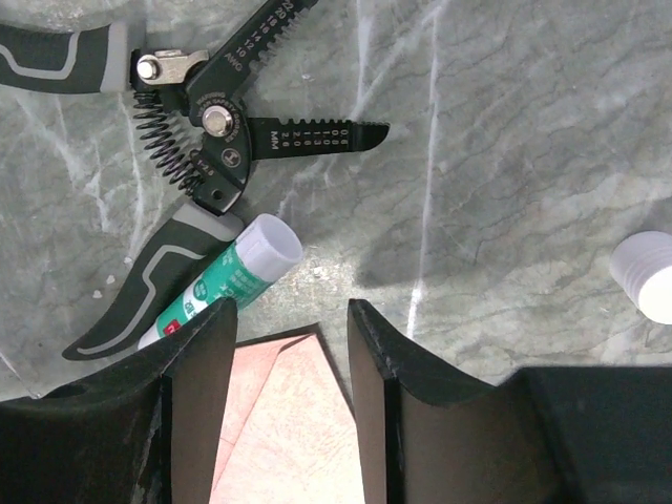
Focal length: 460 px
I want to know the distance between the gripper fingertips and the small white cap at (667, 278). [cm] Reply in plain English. That's about 10.6 centimetres.
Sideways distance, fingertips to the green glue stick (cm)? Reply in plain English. Probably 0.8 centimetres left.
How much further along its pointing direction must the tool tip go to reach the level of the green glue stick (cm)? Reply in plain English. The green glue stick: 0.6 centimetres.
